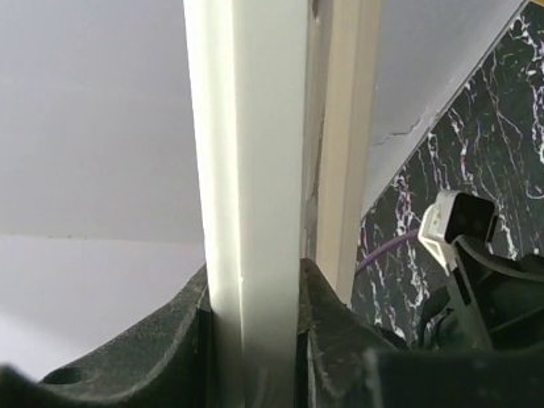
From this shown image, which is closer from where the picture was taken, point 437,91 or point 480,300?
point 480,300

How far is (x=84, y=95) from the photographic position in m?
0.76

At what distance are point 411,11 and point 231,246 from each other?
2.111ft

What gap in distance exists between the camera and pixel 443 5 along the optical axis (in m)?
0.66

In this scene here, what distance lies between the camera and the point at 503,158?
0.65 m

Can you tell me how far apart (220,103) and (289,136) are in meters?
0.01

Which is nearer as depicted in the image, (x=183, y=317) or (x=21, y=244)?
(x=183, y=317)

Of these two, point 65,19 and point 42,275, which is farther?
point 42,275

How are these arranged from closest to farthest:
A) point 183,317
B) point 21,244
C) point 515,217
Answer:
point 183,317 → point 515,217 → point 21,244

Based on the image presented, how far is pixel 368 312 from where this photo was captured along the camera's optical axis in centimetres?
98.1

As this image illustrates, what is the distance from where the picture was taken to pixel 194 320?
98mm

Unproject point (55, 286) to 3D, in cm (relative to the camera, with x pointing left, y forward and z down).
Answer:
(37.6, 100.6, 14.3)

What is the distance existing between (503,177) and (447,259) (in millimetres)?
272

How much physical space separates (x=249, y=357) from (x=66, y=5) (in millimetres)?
632

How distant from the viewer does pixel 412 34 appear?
698mm

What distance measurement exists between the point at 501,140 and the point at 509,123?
0.02 meters

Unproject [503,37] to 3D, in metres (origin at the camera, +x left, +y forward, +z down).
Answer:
(-0.276, 0.667, -0.198)

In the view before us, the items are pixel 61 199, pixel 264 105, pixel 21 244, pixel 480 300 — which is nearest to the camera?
pixel 264 105

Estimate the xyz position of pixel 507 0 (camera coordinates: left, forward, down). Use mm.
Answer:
(-273, 649, -235)

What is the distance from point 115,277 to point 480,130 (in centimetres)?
67.7

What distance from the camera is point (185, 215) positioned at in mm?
1023

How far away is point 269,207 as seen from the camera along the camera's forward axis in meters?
0.09

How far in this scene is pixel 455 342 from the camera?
0.39m
